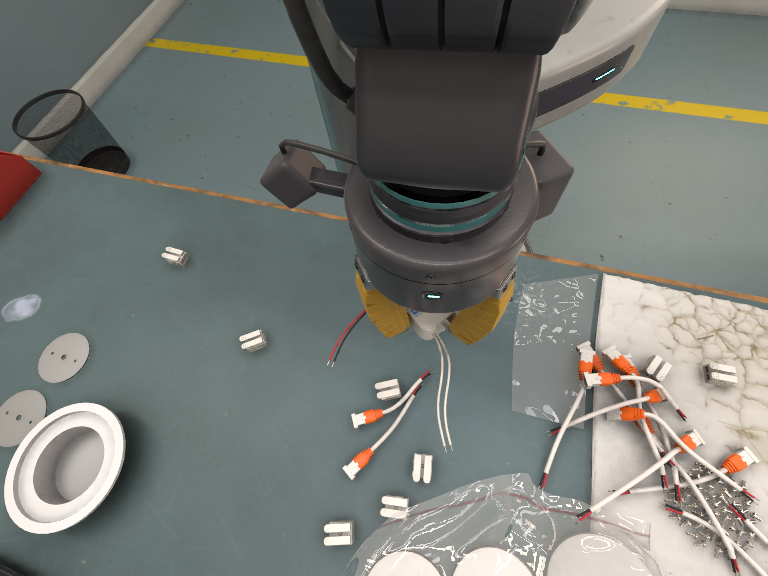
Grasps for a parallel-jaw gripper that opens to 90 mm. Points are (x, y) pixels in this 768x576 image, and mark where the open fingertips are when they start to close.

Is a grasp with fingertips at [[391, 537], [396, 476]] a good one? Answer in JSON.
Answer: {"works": true}

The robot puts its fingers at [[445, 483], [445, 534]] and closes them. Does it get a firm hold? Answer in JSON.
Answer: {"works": false, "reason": "misses"}

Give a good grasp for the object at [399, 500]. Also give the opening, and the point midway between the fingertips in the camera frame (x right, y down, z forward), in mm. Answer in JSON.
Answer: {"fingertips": [[392, 531], [397, 482]], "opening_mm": 39, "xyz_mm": [10, 195, 337]}

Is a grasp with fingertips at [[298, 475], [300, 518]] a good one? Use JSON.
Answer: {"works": false, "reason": "misses"}

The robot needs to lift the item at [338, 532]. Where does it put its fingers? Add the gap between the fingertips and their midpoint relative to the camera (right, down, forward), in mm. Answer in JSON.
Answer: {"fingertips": [[339, 558], [340, 506]], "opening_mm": 39, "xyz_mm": [-38, 215, 333]}

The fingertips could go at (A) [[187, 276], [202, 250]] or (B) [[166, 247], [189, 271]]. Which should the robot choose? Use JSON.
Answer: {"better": "B", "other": "misses"}

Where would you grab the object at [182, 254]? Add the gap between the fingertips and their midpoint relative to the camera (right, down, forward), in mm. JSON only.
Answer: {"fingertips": [[169, 272], [184, 246]], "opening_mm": 38, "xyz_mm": [-260, -36, 475]}

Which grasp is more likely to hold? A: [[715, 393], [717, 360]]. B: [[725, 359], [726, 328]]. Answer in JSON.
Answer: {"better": "A", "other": "misses"}

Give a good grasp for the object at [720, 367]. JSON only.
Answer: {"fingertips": [[713, 356], [718, 396]]}

